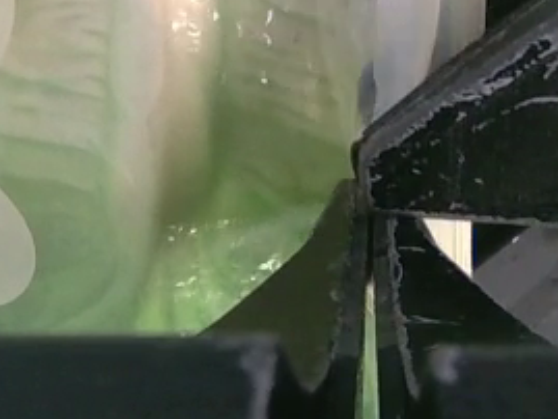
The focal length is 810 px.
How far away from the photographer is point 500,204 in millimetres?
112

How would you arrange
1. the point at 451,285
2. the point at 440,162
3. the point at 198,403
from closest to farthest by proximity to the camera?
1. the point at 198,403
2. the point at 451,285
3. the point at 440,162

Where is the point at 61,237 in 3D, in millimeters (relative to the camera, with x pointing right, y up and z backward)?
(-35, -4, -136)

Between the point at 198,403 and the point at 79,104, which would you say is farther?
the point at 79,104

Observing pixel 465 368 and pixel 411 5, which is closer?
pixel 465 368

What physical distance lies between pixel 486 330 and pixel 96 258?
7.3 centimetres

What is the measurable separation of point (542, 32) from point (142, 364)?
83 millimetres

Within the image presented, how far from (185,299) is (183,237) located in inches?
0.45

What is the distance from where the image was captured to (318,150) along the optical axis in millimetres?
136

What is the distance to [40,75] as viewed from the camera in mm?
129

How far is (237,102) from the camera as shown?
0.433 ft

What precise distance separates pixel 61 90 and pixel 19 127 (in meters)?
0.011

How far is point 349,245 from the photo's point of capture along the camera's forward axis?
10.9cm

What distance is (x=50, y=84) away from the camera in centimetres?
12.8

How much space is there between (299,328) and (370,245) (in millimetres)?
30

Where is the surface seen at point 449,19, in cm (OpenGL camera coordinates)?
(2.6, 3.0, -12.2)

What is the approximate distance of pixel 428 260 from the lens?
0.103 meters

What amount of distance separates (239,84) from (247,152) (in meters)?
0.012

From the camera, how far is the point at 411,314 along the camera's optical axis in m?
0.086

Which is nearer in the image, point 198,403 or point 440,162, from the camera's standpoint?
point 198,403

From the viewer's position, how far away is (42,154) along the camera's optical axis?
13.3 centimetres

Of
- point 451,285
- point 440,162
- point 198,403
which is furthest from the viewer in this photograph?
point 440,162

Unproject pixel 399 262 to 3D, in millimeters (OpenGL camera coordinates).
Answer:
(15, -6, -102)
